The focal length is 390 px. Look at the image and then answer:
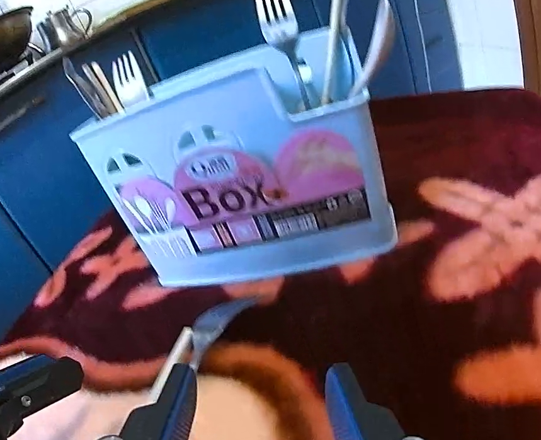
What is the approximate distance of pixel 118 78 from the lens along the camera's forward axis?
27.2cm

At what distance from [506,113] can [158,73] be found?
0.617 metres

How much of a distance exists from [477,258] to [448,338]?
0.066 metres

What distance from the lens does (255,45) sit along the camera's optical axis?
0.827m

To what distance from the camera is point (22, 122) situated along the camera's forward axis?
569 mm

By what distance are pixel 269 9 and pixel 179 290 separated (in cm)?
21.6

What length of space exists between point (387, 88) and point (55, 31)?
1.005 m

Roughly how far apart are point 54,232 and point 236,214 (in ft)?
1.853

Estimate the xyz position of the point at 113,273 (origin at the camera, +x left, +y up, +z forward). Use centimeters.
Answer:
(15.1, -4.9, 34.6)

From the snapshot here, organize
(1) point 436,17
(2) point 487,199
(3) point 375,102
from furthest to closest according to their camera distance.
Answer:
(1) point 436,17, (3) point 375,102, (2) point 487,199

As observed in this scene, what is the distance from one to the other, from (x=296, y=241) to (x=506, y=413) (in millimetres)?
165

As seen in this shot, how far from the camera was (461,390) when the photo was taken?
14.6cm

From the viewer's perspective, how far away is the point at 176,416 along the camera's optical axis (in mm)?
89

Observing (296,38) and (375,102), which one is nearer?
(296,38)

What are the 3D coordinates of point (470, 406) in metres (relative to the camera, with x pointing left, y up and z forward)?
(-0.089, -0.078, 0.138)

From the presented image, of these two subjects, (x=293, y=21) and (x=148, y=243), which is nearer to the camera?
(x=293, y=21)

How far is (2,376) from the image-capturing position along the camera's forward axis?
0.512 feet

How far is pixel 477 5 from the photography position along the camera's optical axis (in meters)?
1.188

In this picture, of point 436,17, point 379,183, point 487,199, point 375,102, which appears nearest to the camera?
point 379,183

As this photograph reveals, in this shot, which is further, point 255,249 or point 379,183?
point 255,249

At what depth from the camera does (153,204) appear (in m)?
0.252

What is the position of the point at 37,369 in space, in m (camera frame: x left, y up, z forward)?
(0.114, -0.069, 0.153)

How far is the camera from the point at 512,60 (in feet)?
4.019
